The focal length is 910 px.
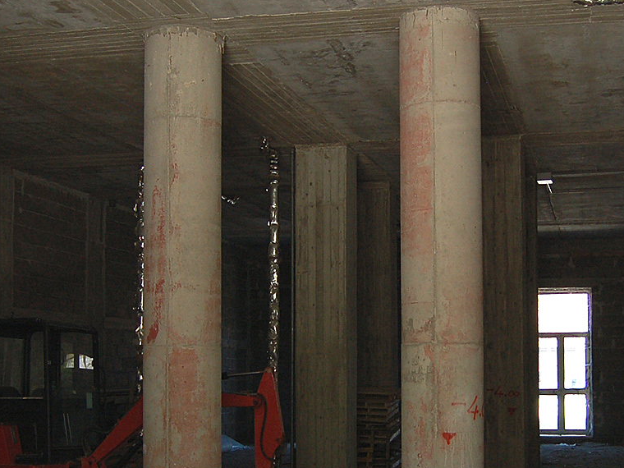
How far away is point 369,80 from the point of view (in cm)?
1002

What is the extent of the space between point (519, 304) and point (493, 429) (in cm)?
173

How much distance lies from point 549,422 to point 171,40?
15.9m

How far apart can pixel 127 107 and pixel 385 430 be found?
19.2ft

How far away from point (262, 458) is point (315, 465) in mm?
3716

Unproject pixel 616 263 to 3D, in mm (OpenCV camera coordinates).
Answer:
(7077, 675, 20800)

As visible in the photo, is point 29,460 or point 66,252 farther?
point 66,252

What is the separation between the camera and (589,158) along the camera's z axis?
13.6 meters

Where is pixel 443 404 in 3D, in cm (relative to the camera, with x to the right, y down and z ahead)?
(106, 137, 720)

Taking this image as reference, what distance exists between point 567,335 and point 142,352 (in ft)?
49.8

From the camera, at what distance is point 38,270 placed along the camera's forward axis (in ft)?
48.4

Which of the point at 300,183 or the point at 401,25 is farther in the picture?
the point at 300,183

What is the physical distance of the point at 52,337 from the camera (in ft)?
36.4

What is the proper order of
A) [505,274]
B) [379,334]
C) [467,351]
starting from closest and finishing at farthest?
[467,351] < [505,274] < [379,334]

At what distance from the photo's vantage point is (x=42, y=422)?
10.8m

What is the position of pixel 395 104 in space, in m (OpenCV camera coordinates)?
(1.00, -1.52, 10.88)

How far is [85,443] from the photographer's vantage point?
36.6 ft

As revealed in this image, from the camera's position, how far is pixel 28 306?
14469 mm

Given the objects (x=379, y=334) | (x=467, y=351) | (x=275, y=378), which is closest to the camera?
(x=467, y=351)

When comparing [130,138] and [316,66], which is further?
[130,138]

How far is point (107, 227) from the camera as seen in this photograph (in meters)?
16.7

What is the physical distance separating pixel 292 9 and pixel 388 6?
845 millimetres

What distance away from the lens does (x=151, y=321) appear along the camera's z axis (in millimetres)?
7930
